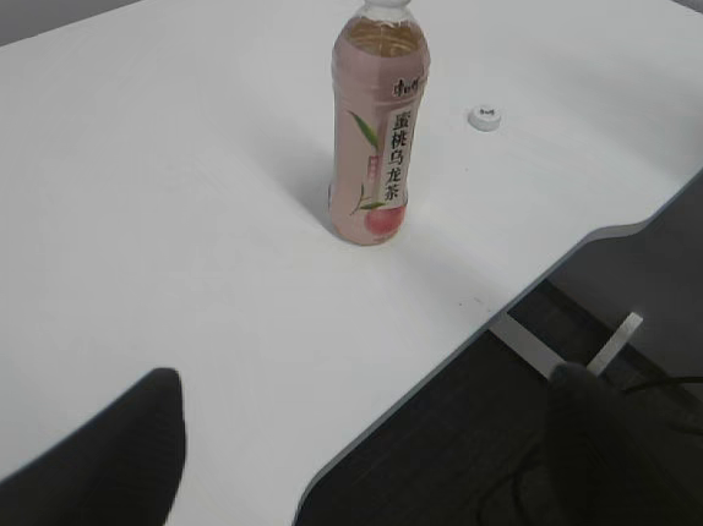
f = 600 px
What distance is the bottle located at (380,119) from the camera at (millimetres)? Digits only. 370
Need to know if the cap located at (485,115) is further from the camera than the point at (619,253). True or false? False.
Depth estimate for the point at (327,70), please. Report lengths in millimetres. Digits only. 616
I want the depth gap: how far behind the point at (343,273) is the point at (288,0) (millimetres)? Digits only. 255
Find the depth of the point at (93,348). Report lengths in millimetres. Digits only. 401
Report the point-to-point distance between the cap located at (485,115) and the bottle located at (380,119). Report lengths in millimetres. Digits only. 222
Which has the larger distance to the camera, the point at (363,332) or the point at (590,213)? point at (590,213)
